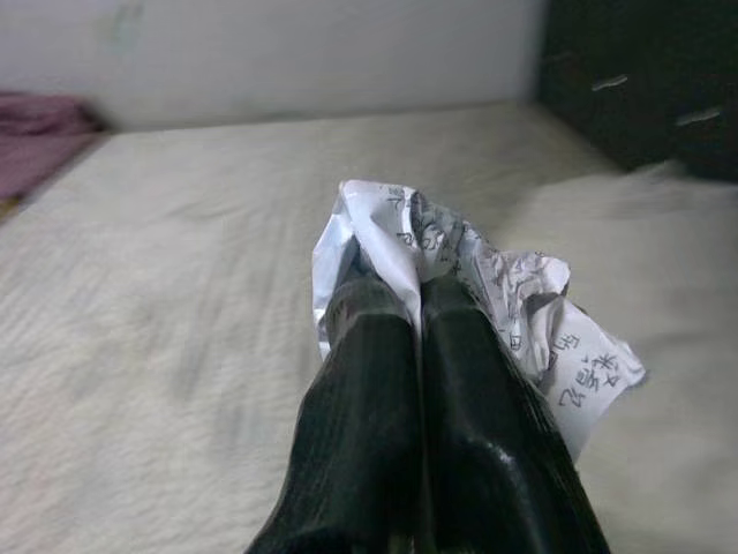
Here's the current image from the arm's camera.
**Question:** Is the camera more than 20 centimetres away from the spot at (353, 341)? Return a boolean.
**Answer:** False

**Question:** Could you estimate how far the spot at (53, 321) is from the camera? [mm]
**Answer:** 679 millimetres.

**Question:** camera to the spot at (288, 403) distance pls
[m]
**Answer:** 0.538 metres.

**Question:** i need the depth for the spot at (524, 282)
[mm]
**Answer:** 113 millimetres.

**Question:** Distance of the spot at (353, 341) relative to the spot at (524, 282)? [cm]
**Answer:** 5.9 centimetres.

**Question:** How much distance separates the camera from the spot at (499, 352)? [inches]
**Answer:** 2.6 inches.

